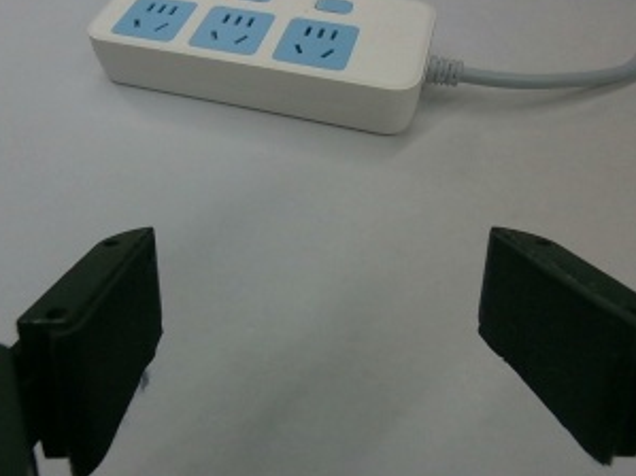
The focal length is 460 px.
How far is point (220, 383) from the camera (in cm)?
16.0
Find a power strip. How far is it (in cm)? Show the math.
Position in the image: (309, 52)
Edge pixels: (104, 10), (423, 72)
Span in the image = √((423 - 104)² + (72 - 10)²) = 325 px
True span ≈ 16.4 cm
Depth = focal length × true span / span in the image = 460 × 16.4 / 325 = 23.2 cm
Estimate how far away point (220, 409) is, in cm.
15.5
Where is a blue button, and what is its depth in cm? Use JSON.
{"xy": [330, 5], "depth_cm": 23.4}
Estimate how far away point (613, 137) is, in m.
0.219
